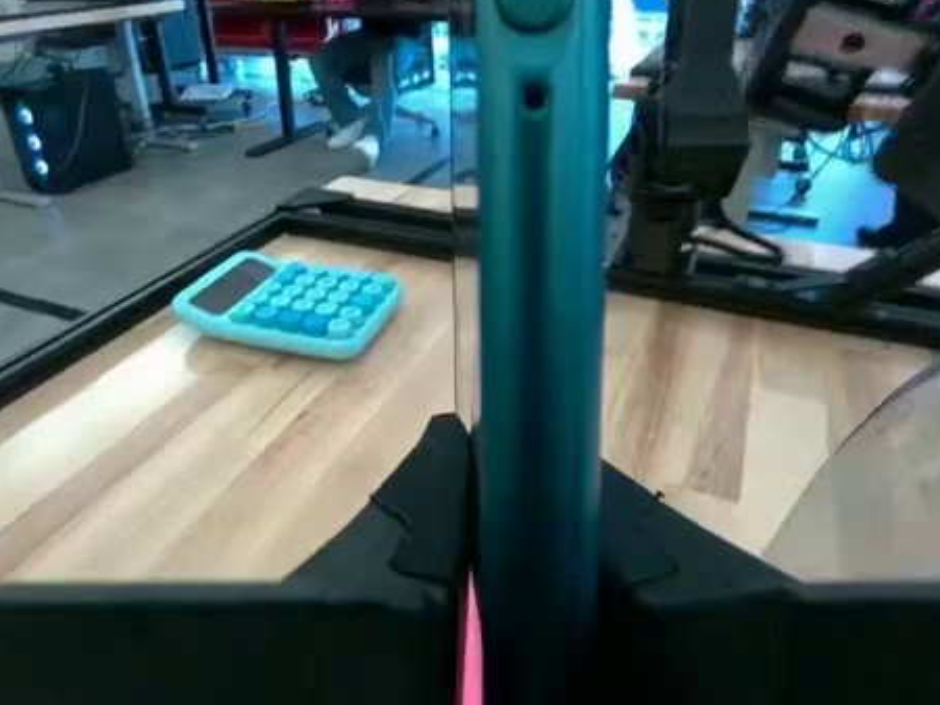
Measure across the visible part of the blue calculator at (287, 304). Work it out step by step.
Actual span ≈ 16.7 cm
Opposite edges: (186, 288), (385, 321)
Span in pixels = √((385 − 186)² + (321 − 288)²) = 202 px
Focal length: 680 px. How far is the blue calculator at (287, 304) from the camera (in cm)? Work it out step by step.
Depth = focal length × actual span / span in pixels = 680 × 16.7 / 202 = 56.2 cm
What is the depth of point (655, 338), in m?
0.52
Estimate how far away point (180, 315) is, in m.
0.52
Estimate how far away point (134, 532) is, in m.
0.36
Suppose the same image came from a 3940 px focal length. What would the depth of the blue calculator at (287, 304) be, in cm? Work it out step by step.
Depth = focal length × actual span / span in pixels = 3940 × 16.7 / 202 = 325.7 cm
